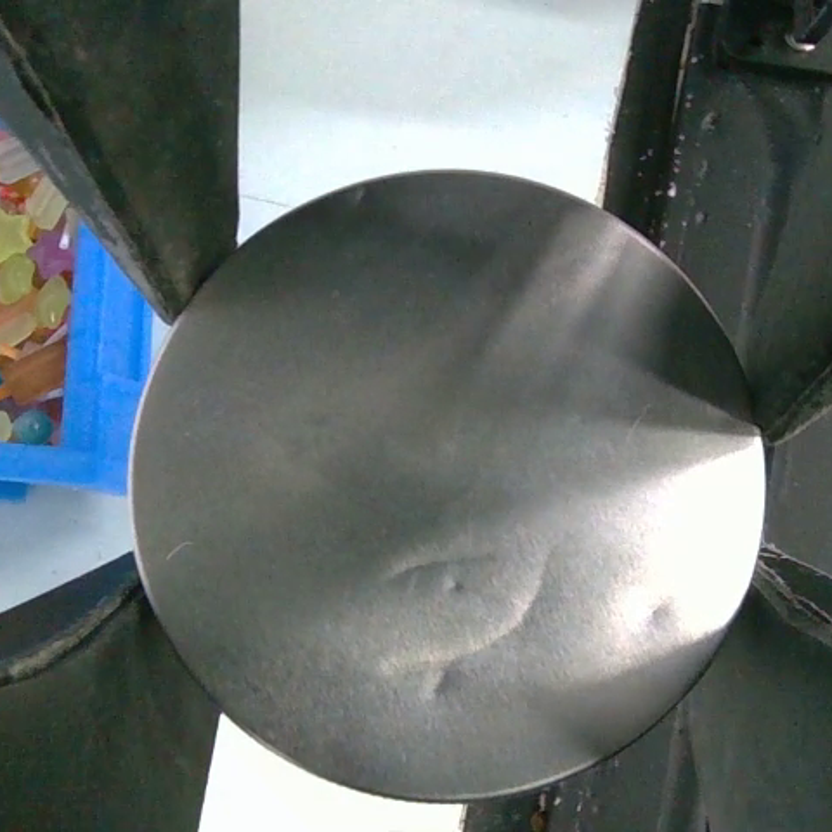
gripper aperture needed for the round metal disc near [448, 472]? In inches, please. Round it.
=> 3 inches.
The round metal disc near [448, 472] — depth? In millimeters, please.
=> 94 millimeters.
